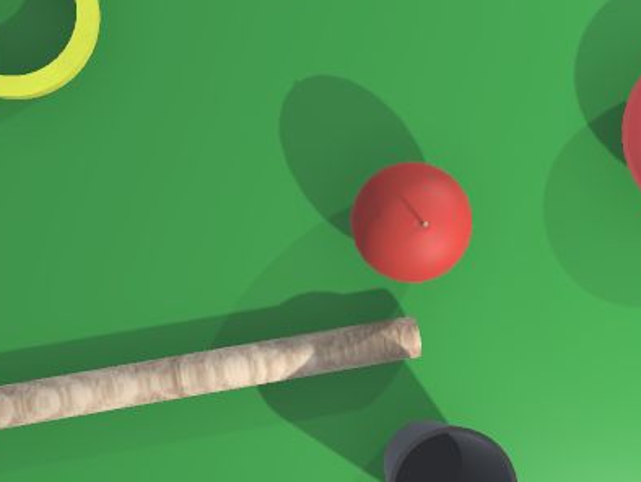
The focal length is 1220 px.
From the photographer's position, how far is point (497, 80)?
752mm

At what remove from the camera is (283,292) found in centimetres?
74.2

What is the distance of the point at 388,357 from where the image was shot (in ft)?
2.389

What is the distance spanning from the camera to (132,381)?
27.90 inches

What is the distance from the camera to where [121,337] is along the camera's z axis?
0.732 meters

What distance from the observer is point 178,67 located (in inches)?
28.72

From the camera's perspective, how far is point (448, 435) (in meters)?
0.753

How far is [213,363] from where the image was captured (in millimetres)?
715

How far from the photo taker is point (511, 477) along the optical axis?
26.88 inches
